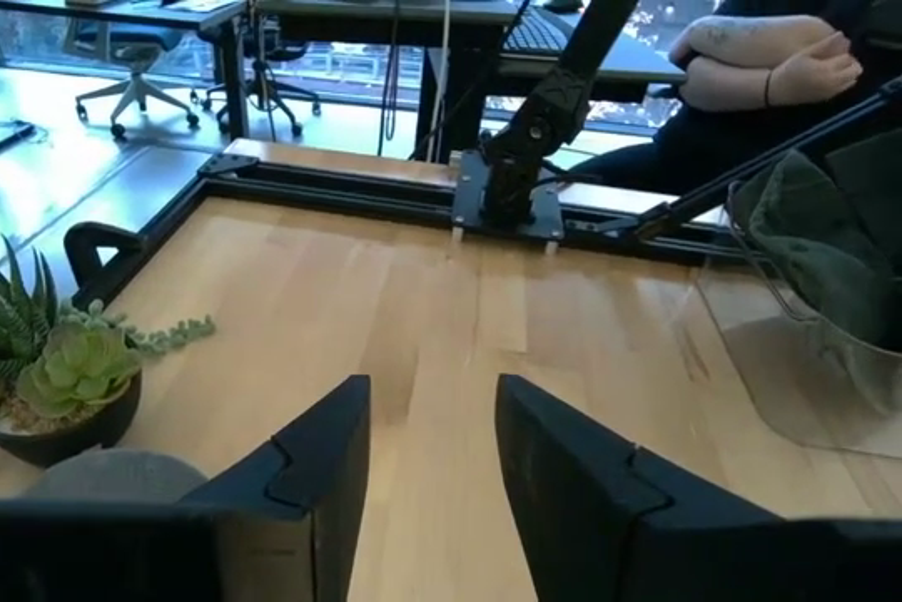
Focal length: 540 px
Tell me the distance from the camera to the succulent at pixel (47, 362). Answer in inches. The z-distance from the camera to the succulent at pixel (47, 362) is 13.0 inches.
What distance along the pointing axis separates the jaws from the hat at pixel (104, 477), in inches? Depth-wise, along the approach, the hat at pixel (104, 477) lies in front of the fingers by 6.4 inches.
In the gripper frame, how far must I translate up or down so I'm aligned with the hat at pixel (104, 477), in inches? The vertical component of the hat at pixel (104, 477)'s offset from the gripper axis, in the wrist image, is 5.7 inches down.
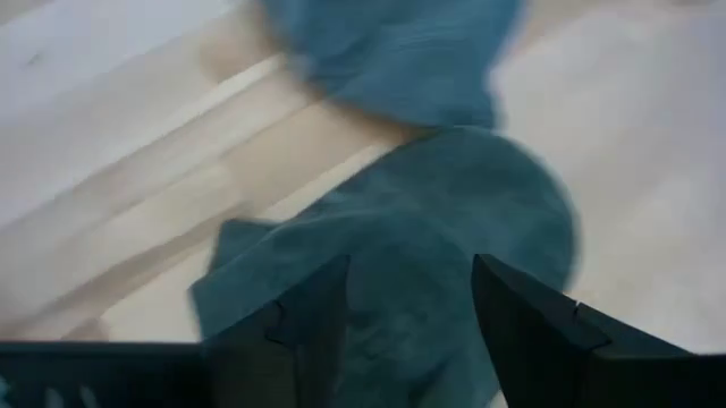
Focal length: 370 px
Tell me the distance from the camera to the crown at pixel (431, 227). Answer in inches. The z-distance from the camera to the crown at pixel (431, 227) is 7.8 inches.
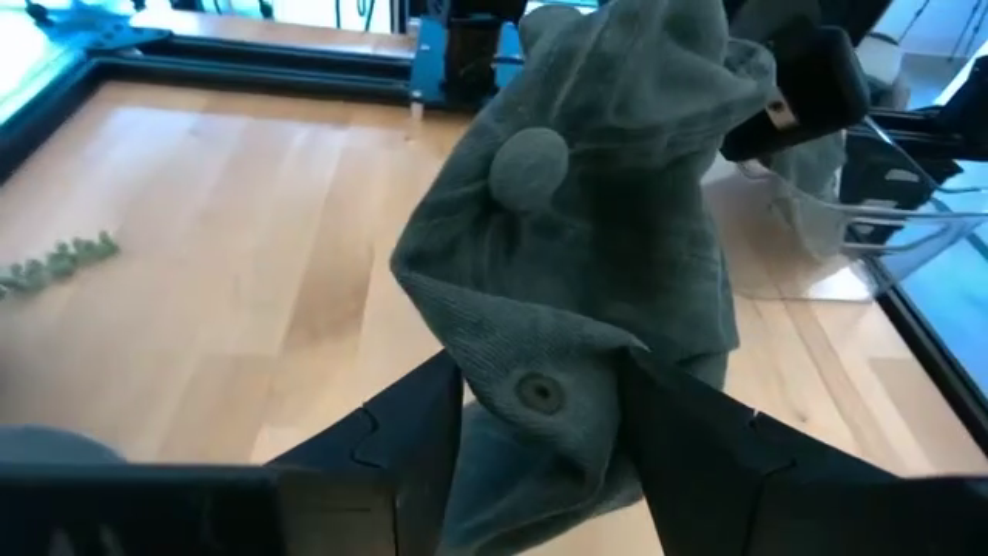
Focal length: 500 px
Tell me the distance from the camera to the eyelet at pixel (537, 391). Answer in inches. The z-distance from the camera to the eyelet at pixel (537, 391) is 3.8 inches.
